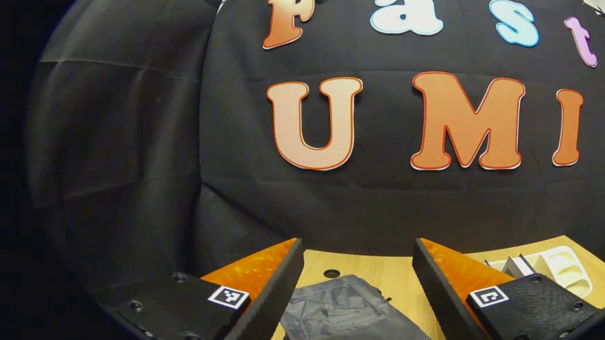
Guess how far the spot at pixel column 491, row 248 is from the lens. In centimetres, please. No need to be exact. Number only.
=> 53
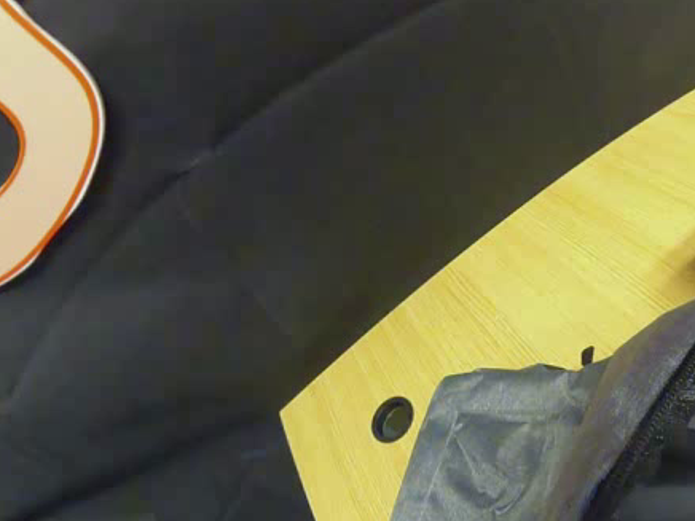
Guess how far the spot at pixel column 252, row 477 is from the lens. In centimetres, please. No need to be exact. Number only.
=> 66
